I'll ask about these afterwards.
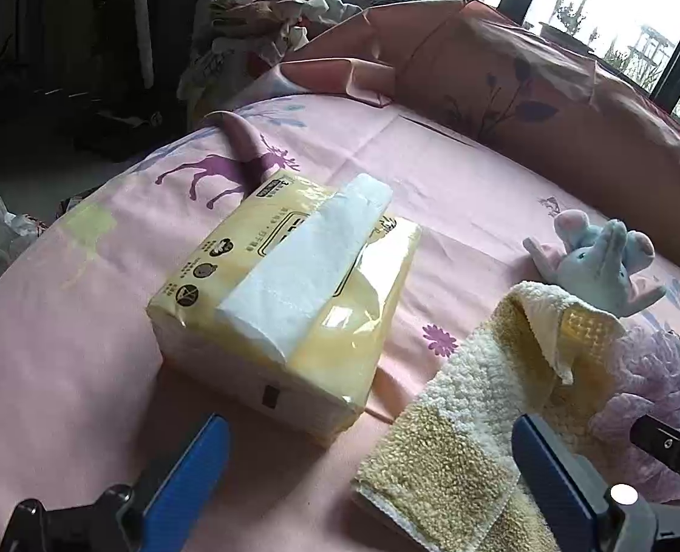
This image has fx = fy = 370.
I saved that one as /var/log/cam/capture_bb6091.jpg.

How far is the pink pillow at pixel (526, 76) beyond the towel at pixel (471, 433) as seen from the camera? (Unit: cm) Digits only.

29.6

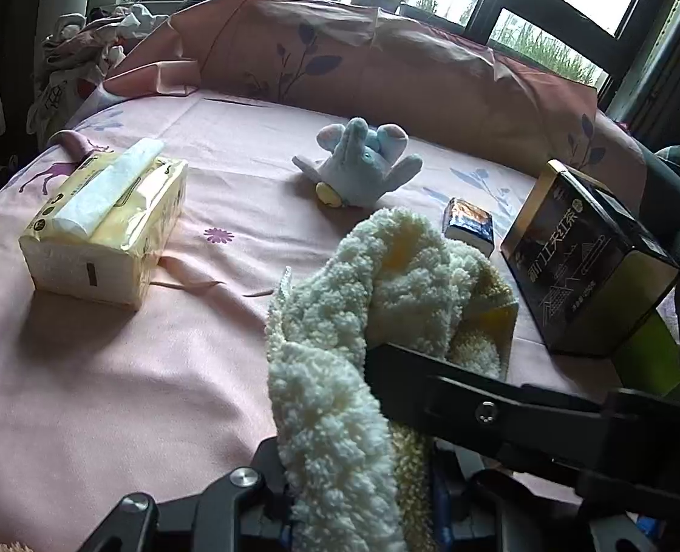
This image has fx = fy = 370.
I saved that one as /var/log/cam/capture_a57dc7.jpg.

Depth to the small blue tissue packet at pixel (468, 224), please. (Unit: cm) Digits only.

35.1

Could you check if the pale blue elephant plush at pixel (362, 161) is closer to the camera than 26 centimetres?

Nope

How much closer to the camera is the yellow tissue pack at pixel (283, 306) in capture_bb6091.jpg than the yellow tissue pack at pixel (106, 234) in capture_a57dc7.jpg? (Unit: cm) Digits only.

6.0

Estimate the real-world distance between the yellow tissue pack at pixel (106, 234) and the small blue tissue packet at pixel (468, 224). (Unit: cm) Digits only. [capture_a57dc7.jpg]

31.1

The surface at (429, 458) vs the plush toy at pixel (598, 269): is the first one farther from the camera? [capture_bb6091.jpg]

Nope

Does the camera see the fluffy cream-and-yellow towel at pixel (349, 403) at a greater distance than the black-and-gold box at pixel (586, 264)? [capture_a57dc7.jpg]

Nope

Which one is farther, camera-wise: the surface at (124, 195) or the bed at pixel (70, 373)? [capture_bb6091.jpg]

surface at (124, 195)

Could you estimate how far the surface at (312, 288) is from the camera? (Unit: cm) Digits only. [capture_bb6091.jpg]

13.7

